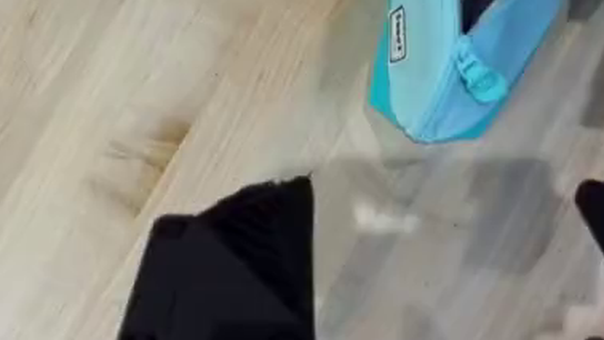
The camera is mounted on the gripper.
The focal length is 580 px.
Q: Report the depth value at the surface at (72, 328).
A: 0.403 metres
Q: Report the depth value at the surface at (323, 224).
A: 0.384 metres
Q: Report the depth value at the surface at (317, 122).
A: 0.390 metres
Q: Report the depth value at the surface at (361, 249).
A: 0.380 metres
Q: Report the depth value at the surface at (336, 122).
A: 0.388 metres
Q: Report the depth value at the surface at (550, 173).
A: 0.368 metres
